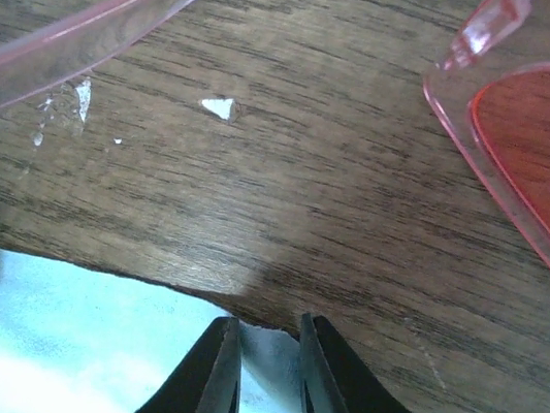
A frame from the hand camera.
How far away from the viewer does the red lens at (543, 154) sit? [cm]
Approximately 8.6 cm
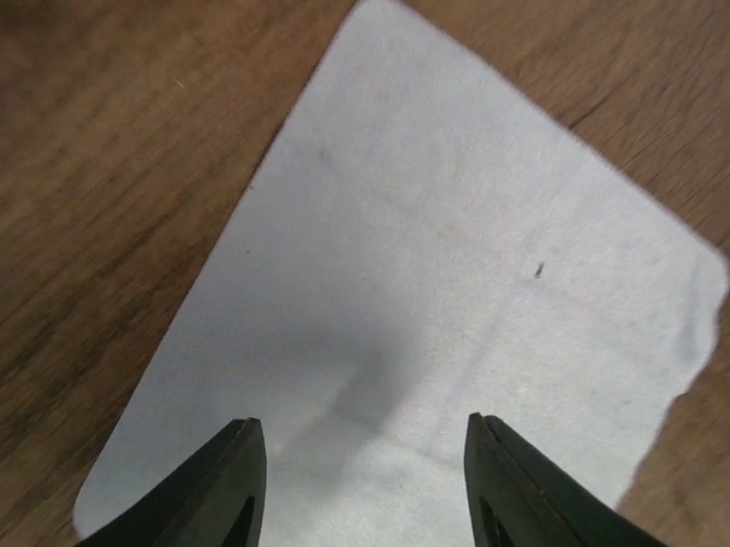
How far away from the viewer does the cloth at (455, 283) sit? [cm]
Approximately 11.9 cm
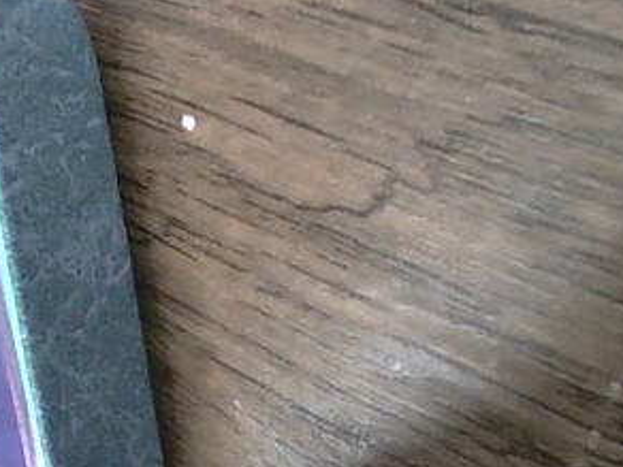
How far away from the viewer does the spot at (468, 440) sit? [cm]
Approximately 7.5 cm
